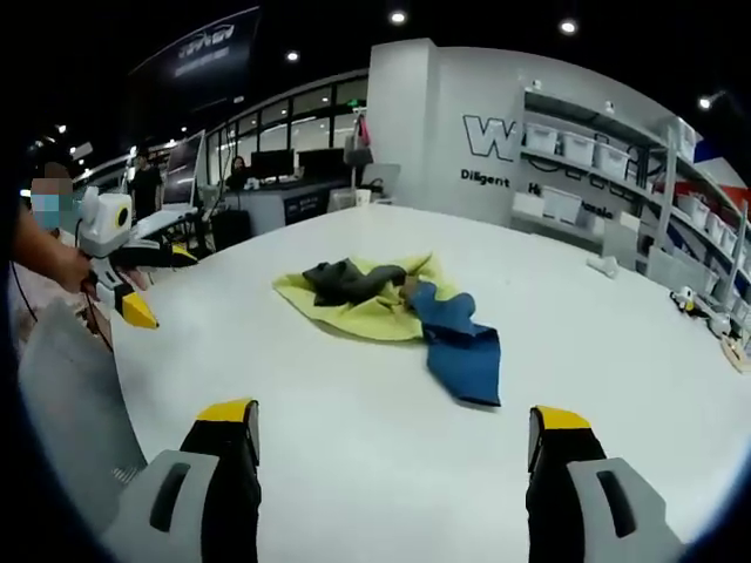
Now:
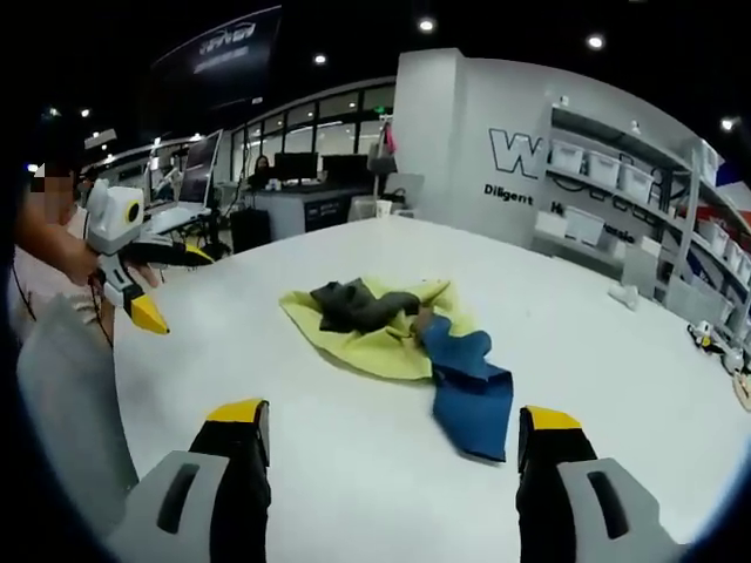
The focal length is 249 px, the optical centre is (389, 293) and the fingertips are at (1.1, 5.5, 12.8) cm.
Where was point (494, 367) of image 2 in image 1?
[480, 326]
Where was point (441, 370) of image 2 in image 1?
[431, 329]
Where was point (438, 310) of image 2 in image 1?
[423, 277]
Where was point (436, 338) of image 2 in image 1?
[424, 303]
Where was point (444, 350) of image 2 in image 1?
[432, 312]
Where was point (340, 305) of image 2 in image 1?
[332, 281]
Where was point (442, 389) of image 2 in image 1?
[434, 346]
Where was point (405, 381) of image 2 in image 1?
[398, 342]
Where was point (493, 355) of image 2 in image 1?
[478, 316]
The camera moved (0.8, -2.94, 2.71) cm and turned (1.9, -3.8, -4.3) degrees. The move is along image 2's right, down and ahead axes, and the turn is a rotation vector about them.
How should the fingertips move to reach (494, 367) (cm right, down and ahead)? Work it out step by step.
In image 1: (480, 326)
Lens distortion: too large to triangulate
Depth by eye ≈ 29.2 cm
Right of the camera ≈ 13.6 cm
Down from the camera ≈ 9.7 cm
Offset = (right, down, depth) - fingertips = (13.6, 9.7, 29.2) - (1.1, 5.5, 12.8) = (12.5, 4.2, 16.4) cm
Between the fingers? no
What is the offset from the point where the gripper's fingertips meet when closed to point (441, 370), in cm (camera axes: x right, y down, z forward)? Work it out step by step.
In image 1: (431, 329)
Lens distortion: too large to triangulate
Depth by eye ≈ 27.4 cm
Right of the camera ≈ 6.1 cm
Down from the camera ≈ 8.9 cm
Offset = (right, down, depth) - fingertips = (6.1, 8.9, 27.4) - (1.1, 5.5, 12.8) = (5.0, 3.4, 14.6) cm
Between the fingers? no
